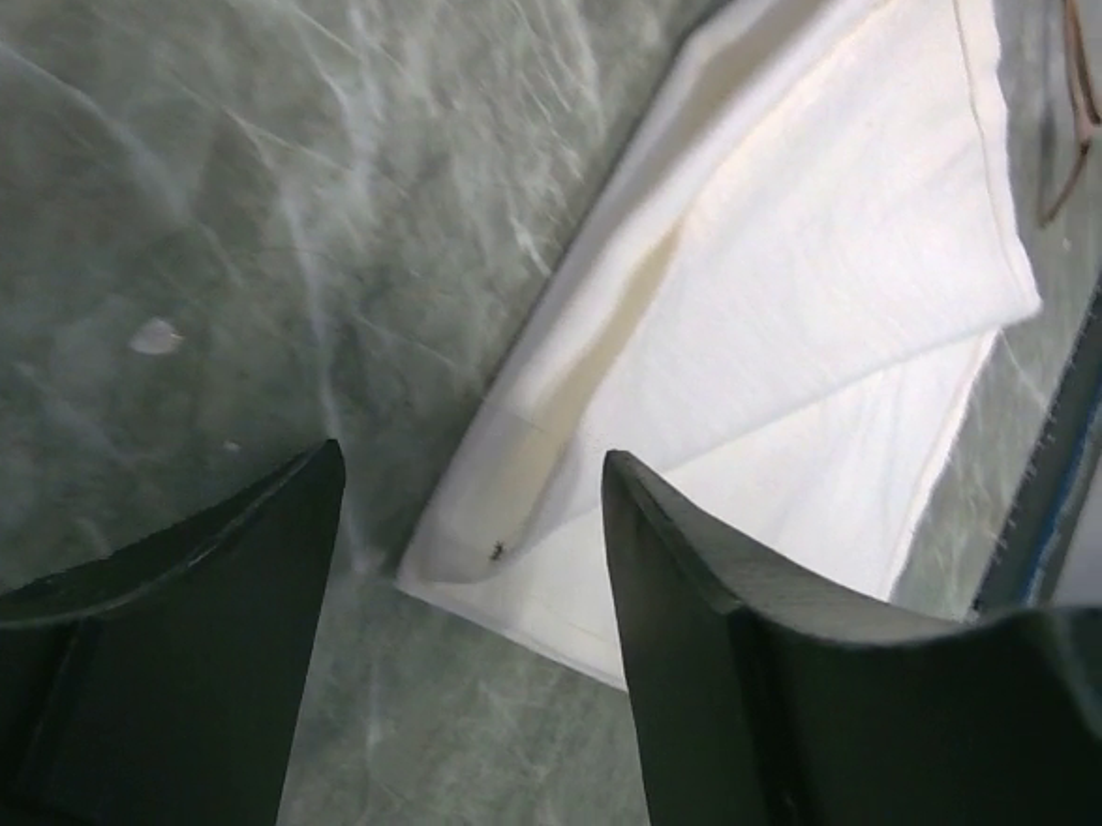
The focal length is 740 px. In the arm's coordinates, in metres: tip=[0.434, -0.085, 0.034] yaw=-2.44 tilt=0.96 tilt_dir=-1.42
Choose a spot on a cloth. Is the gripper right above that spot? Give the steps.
Cloth: pixel (791, 280)
Going straight down, the gripper lands at: (415, 449)
Offset right in the image ≈ 0.143 m
Offset up in the image ≈ 0.041 m
Image right, in the arm's axes = (cos(yaw), sin(yaw)) = (cos(-2.44), sin(-2.44)) = (-0.764, -0.645)
Image up, in the arm's axes = (-sin(yaw), cos(yaw)) = (0.645, -0.764)
Move = offset right × image right + offset up × image up = 0.143 × (-0.764, -0.645) + 0.041 × (0.645, -0.764) = (-0.083, -0.124) m
Target = tip + move = (0.434, -0.085) + (-0.083, -0.124) = (0.351, -0.209) m
Distance to move = √((-0.083)² + (-0.124)²) = 0.149 m
Lined up (within 0.02 m)? 0.149 ≥ 0.02, so no
